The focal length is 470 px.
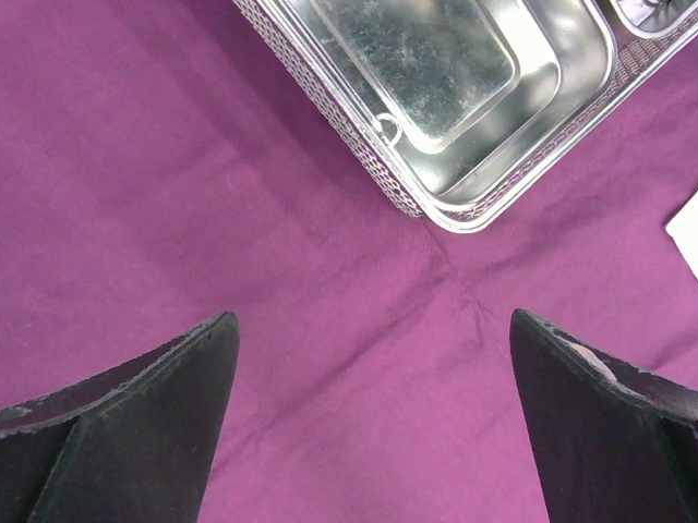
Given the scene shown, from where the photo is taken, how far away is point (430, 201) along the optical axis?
239mm

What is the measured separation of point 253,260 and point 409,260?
101 mm

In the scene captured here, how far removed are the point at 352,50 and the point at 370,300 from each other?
15.6cm

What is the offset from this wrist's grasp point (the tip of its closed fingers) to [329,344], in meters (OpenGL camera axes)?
(-0.019, -0.035, -0.158)

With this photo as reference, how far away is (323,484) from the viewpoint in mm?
315

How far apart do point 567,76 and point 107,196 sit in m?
0.30

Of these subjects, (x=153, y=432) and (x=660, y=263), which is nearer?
(x=153, y=432)

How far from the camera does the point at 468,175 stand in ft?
1.02

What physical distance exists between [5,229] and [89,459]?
0.793 feet

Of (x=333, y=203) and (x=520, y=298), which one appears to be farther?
(x=520, y=298)

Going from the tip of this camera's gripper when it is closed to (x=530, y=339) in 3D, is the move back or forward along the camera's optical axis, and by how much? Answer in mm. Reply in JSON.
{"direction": "back", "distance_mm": 23}

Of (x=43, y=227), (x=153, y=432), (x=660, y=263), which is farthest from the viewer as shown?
(x=660, y=263)

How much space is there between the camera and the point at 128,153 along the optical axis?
0.891 ft

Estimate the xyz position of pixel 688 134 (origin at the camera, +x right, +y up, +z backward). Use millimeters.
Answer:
(268, 100, -353)

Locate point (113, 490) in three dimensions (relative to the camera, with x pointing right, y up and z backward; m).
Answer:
(-0.039, -0.039, -0.081)

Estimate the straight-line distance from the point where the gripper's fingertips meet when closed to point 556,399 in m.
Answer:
0.06

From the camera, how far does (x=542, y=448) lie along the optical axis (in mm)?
117

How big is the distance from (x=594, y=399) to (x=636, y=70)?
0.854 feet

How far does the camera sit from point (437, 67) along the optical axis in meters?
0.30

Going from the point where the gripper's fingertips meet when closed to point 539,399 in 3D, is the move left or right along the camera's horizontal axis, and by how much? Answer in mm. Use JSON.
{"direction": "right", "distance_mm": 41}

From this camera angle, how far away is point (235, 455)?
30.1 cm

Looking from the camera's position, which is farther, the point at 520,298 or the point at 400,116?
the point at 520,298

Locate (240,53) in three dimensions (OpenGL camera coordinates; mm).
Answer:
(-63, 121, -279)

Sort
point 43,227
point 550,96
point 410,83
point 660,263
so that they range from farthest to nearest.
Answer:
point 660,263
point 550,96
point 410,83
point 43,227

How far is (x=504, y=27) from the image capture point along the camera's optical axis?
30.7cm

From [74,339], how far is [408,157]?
0.22 meters

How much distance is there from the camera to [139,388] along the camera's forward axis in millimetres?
90
